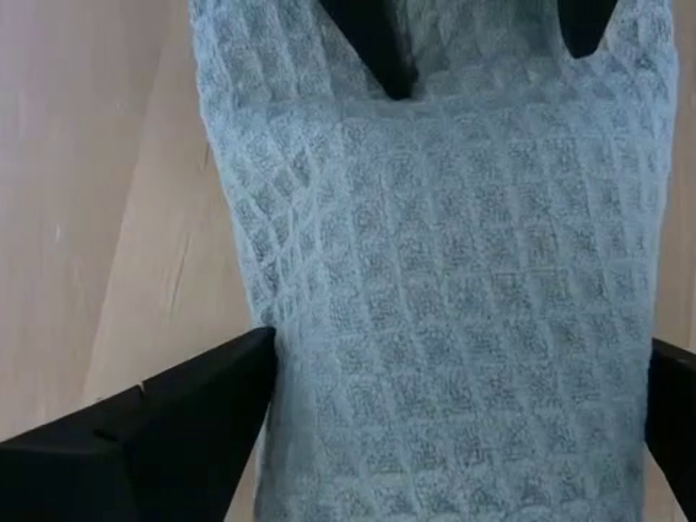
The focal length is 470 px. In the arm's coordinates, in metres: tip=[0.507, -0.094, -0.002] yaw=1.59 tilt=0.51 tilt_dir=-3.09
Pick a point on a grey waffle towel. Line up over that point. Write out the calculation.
Grey waffle towel: at (445, 215)
Going straight down, the gripper lands at: (440, 347)
Gap right in the picture ≈ 0.000 m
Gap up in the picture ≈ 0.025 m
Picture right, in the arm's axes = (cos(yaw), sin(yaw)) = (cos(1.59), sin(1.59)) = (-0.019, 1.000)
Picture up, in the arm's axes = (-sin(yaw), cos(yaw)) = (-1.000, -0.019)
Move = gap right * picture right + gap up * picture up = 0.000 * (-0.019, 1.000) + 0.025 * (-1.000, -0.019) = (-0.025, 0.000) m
Goal = tip + move = (0.507, -0.094) + (-0.025, 0.000) = (0.482, -0.094) m
Distance to move = sqrt((-0.025)^2 + 0.000^2) = 0.025 m
Lined up before the move (within 0.02 m)? 0.025 >= 0.02, so no
